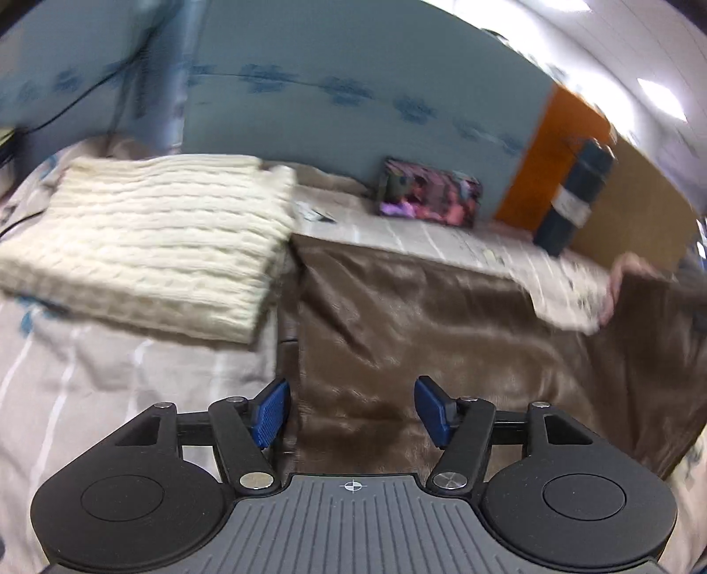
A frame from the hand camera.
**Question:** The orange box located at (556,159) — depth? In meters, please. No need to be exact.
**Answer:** 0.47 m

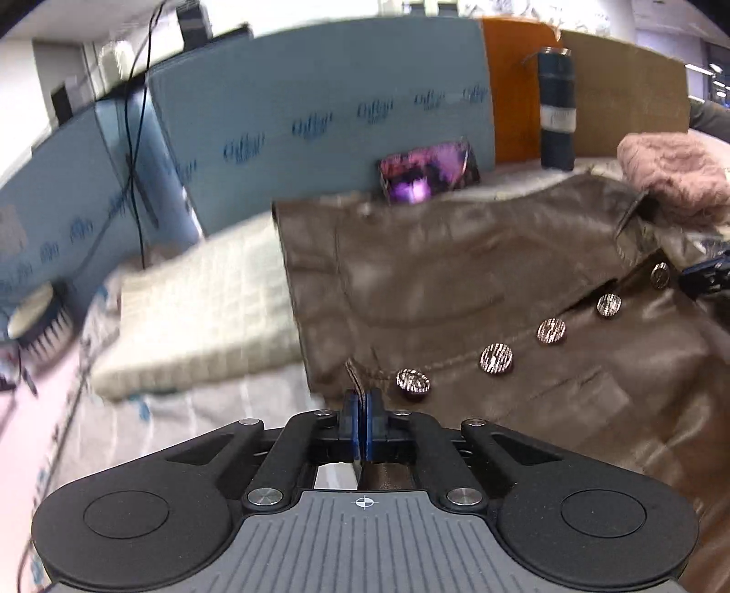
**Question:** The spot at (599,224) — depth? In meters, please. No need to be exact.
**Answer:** 0.31 m

